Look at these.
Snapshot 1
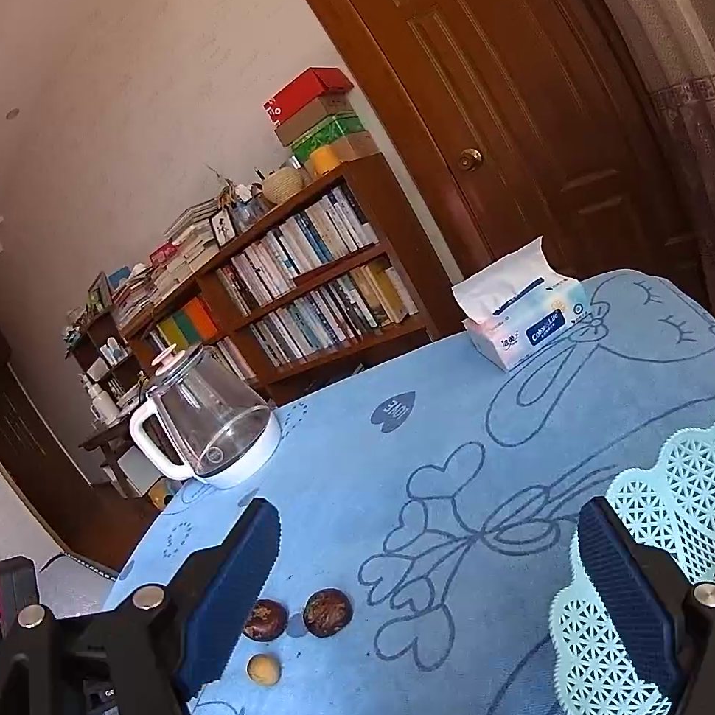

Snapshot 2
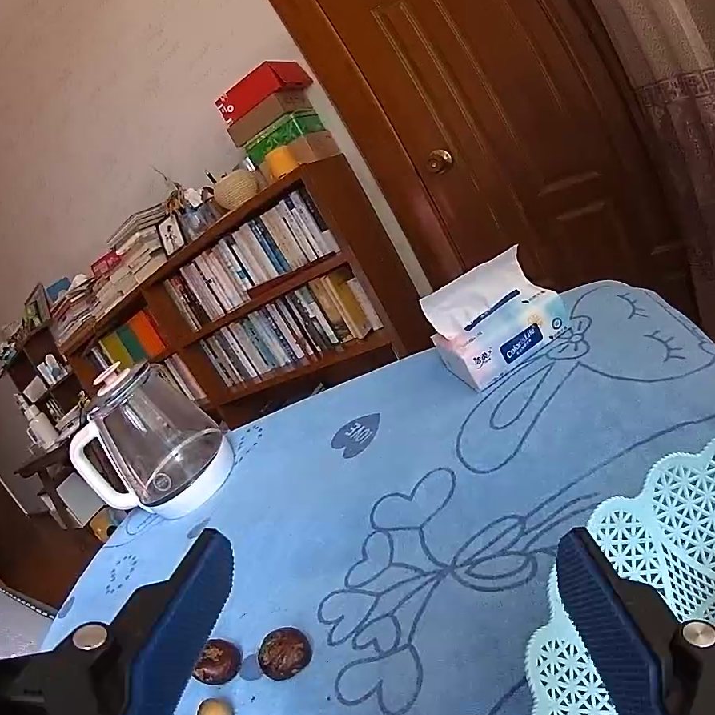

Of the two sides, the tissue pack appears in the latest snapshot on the right.
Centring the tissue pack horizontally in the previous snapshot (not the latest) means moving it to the left.
